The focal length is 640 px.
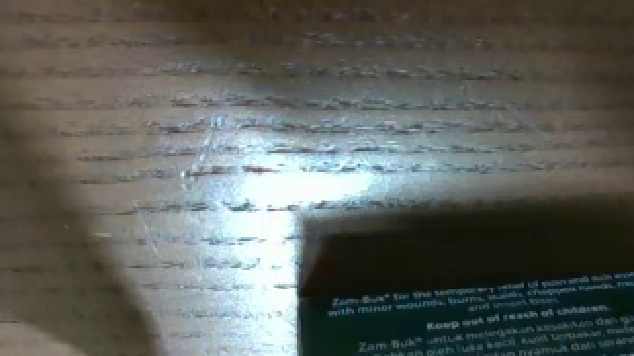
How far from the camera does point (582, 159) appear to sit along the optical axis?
0.087 metres

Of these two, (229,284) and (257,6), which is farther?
(229,284)

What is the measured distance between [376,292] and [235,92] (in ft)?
0.122

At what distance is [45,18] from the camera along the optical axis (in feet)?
0.250

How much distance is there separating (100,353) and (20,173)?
3.3 cm

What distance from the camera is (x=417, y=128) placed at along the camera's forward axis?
0.084 m

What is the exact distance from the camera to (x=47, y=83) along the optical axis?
0.263 ft

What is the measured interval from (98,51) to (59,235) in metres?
0.028

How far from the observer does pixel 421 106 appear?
0.083 m

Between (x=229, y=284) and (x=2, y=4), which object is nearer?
(x=2, y=4)

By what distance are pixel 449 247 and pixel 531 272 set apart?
15 millimetres

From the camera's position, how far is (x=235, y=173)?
0.285 ft

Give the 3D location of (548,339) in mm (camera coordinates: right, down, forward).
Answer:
(32, 22, 84)

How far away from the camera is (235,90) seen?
0.081 m

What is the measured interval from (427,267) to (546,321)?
0.020 meters

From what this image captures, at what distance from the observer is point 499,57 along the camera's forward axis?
7.9 centimetres

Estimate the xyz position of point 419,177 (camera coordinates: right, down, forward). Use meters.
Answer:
(0.015, 0.000, 0.088)

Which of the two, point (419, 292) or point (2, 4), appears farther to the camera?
point (419, 292)

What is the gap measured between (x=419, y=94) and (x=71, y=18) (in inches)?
1.63

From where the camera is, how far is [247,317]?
0.328 ft

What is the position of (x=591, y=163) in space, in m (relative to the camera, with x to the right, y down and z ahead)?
(0.040, -0.002, 0.088)
